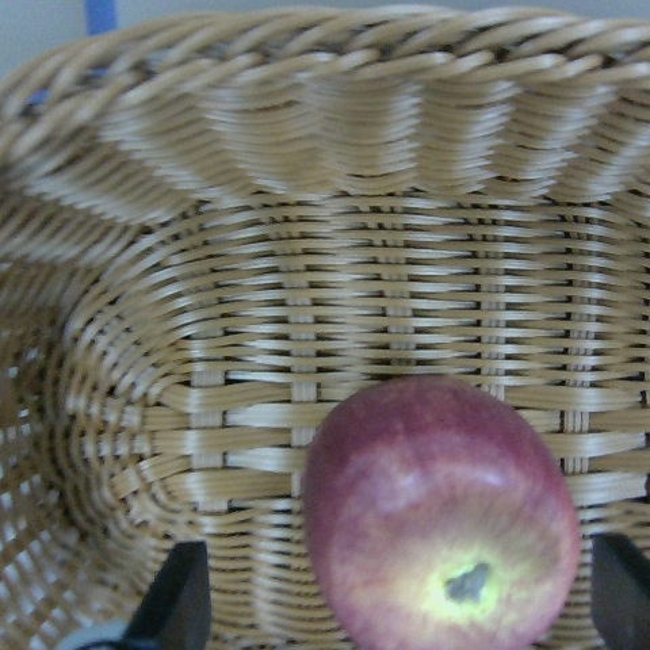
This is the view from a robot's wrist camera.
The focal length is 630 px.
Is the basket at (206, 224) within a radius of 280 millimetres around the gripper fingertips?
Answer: yes
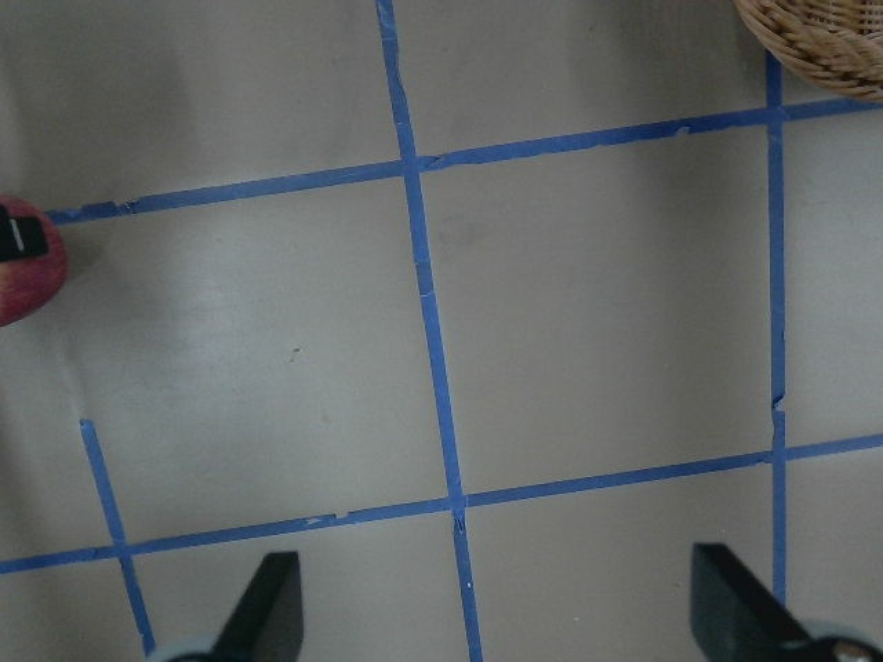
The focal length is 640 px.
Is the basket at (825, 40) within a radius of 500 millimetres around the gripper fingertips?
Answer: yes
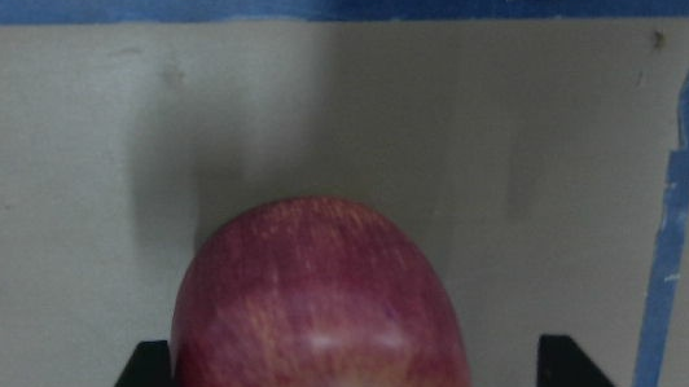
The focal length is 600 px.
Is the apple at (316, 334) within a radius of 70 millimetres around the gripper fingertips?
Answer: yes
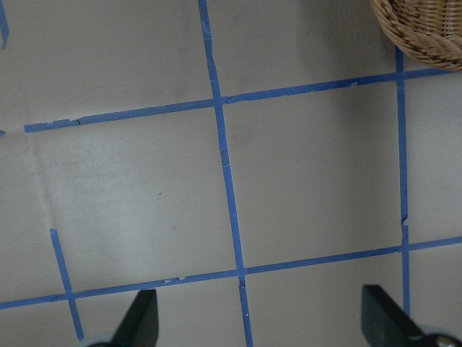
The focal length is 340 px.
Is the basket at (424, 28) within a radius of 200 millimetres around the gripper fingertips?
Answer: no
